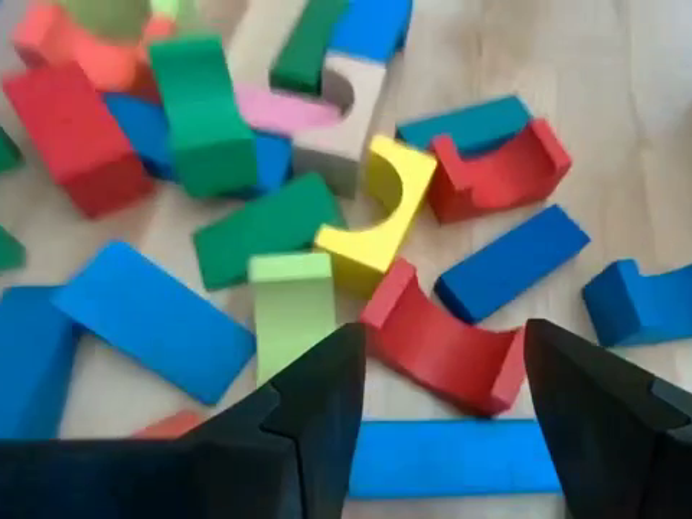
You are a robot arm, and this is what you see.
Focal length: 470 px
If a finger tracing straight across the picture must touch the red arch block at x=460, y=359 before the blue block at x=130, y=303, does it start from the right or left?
right
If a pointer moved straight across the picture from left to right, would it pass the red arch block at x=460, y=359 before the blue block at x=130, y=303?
no
